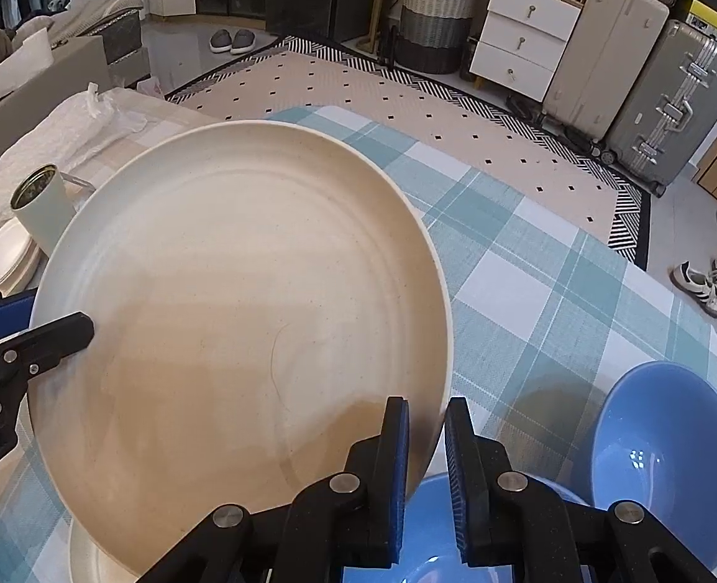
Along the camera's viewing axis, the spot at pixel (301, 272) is 7 inches out.
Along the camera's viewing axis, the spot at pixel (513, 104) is 60 inches out.
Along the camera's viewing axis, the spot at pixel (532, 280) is 14 inches out.
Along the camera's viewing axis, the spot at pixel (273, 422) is 6 inches out.
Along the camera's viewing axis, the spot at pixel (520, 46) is 52 inches out.
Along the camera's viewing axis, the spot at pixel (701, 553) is 6 inches out.
